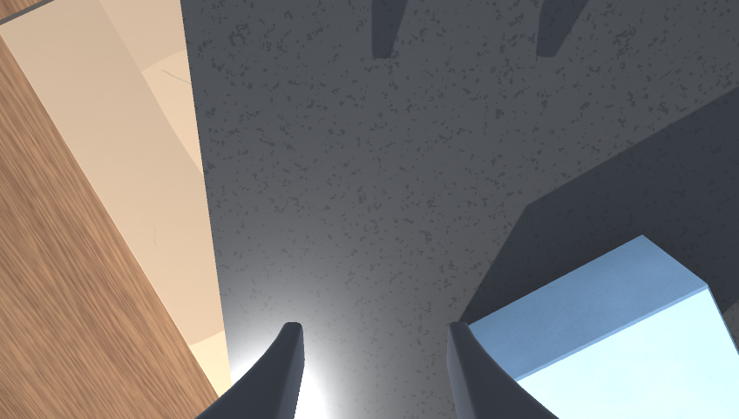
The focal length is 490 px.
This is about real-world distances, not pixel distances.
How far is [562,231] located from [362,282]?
0.265 ft

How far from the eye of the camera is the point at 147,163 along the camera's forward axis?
182 millimetres

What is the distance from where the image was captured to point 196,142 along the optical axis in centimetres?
17.9

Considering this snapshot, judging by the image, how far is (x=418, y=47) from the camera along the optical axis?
6.57 inches

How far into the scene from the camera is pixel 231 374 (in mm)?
214

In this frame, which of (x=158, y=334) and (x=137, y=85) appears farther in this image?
(x=158, y=334)

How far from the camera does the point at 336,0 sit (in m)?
0.162

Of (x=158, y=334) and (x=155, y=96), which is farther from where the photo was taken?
(x=158, y=334)

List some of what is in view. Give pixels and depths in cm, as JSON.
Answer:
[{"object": "block", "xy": [620, 341], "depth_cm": 15.8}]

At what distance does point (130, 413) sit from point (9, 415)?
25.8cm

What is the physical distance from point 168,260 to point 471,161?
12.4 centimetres

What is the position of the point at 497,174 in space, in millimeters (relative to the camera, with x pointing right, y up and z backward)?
(47, 13, -182)

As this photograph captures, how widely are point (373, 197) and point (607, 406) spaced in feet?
0.356

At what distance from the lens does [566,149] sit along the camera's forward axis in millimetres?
179

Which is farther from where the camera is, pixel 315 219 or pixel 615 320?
pixel 315 219

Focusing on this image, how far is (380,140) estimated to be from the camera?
0.178 metres

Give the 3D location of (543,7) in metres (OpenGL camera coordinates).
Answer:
(0.058, 0.067, -0.162)

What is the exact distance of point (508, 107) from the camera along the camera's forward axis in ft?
0.570
